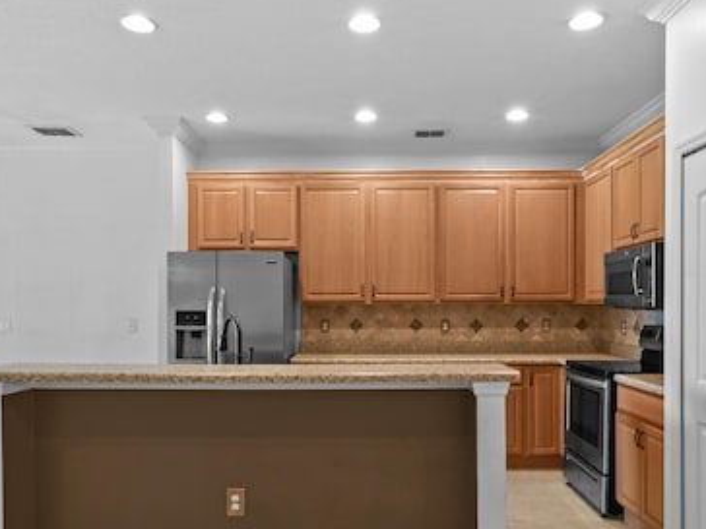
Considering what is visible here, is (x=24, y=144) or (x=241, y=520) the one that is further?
(x=24, y=144)

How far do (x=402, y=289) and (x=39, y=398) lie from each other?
10.6 ft

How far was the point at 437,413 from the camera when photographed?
2.84 metres

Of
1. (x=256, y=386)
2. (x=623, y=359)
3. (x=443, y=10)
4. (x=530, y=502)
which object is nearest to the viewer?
(x=256, y=386)

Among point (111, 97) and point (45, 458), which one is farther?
point (111, 97)

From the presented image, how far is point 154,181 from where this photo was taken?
6030mm

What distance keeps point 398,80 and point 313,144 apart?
1581 mm

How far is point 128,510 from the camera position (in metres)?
2.84

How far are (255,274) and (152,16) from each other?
6.77 feet

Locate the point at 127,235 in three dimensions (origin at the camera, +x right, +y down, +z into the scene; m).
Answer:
(-1.93, -0.24, 5.95)

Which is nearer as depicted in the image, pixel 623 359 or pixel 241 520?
pixel 241 520

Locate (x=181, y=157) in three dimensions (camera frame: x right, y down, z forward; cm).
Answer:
(-133, -82, 546)

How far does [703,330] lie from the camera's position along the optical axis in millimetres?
2843

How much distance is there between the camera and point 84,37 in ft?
12.3

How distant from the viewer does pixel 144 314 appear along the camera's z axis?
587cm

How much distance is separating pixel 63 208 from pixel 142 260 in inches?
32.4

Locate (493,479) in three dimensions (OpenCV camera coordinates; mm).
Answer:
(539, 827, 2598)

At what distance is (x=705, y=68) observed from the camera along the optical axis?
2.94 metres

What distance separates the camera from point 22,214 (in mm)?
5975

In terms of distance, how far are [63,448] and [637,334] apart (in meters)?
4.05

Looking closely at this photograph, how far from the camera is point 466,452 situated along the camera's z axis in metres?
2.82

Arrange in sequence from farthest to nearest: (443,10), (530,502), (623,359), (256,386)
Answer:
(623,359)
(530,502)
(443,10)
(256,386)

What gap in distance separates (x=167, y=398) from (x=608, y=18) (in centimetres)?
277
